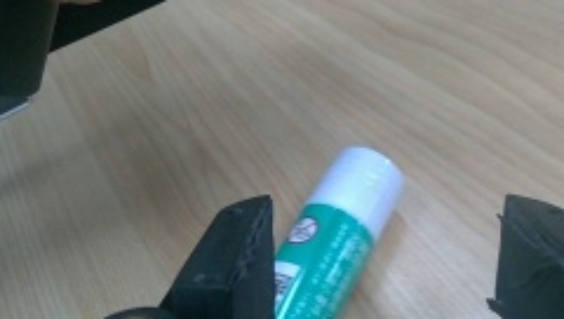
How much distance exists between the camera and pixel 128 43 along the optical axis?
0.950 feet

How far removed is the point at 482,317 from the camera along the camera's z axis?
13.9cm

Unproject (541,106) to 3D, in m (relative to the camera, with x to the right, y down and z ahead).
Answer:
(0.102, -0.021, 0.192)

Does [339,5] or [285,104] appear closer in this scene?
[285,104]

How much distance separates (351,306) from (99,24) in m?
0.24

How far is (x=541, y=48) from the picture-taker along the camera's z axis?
0.22 meters

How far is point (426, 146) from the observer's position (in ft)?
0.63

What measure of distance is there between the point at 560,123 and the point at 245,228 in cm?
14.9

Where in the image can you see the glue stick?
(323, 301)

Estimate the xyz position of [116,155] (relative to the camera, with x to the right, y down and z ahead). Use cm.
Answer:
(-6.9, -0.1, 22.5)

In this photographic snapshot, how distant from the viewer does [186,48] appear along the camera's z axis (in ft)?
0.90

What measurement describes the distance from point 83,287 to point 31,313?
0.058ft

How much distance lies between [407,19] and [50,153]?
0.18 m

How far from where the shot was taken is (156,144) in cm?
22.6

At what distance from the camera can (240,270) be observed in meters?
0.08

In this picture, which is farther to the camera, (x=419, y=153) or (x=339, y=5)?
(x=339, y=5)

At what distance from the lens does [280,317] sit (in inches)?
5.05

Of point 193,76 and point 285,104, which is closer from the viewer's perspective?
point 285,104
